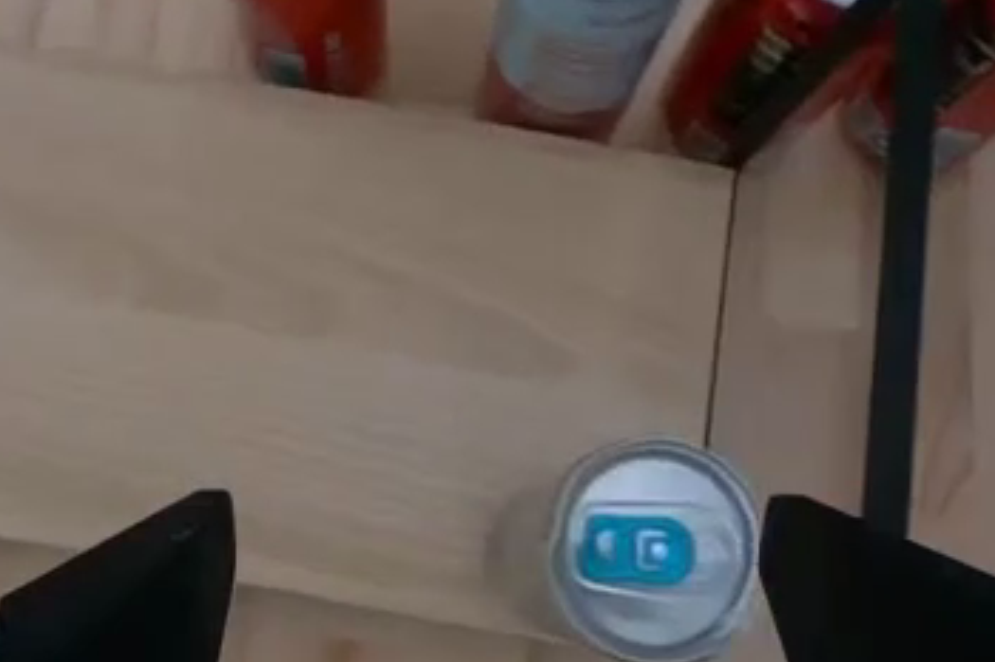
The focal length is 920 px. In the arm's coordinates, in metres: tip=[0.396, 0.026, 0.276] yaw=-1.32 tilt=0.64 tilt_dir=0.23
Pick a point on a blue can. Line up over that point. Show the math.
Blue can: pixel (652, 552)
Spot straight below the gripper: (443, 622)
Error right in the picture ≈ 0.043 m
Error up in the picture ≈ 0.010 m
Picture right, in the arm's axes = (cos(yaw), sin(yaw)) = (cos(-1.32), sin(-1.32)) = (0.248, -0.969)
Picture up, in the arm's axes = (-sin(yaw), cos(yaw)) = (0.969, 0.248)
Move = error right × picture right + error up × picture up = 0.043 × (0.248, -0.969) + 0.010 × (0.969, 0.248) = (0.020, -0.039) m
New position = tip + move = (0.396, 0.026) + (0.020, -0.039) = (0.416, -0.013) m
Distance to move = √(0.020² + (-0.039)²) = 0.044 m
Lined up before moving (within 0.02 m)? 0.044 ≥ 0.02, so no
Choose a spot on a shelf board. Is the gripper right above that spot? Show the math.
Shelf board: pixel (163, 288)
Spot straight below the gripper: (443, 622)
Error right in the picture ≈ -0.109 m
Error up in the picture ≈ 0.126 m
Picture right, in the arm's axes = (cos(yaw), sin(yaw)) = (cos(-1.32), sin(-1.32)) = (0.248, -0.969)
Picture up, in the arm's axes = (-sin(yaw), cos(yaw)) = (0.969, 0.248)
Move = error right × picture right + error up × picture up = -0.109 × (0.248, -0.969) + 0.126 × (0.969, 0.248) = (0.095, 0.137) m
New position = tip + move = (0.396, 0.026) + (0.095, 0.137) = (0.491, 0.163) m
Distance to move = √(0.095² + 0.137²) = 0.167 m
Lined up (within 0.02 m)? 0.167 ≥ 0.02, so no
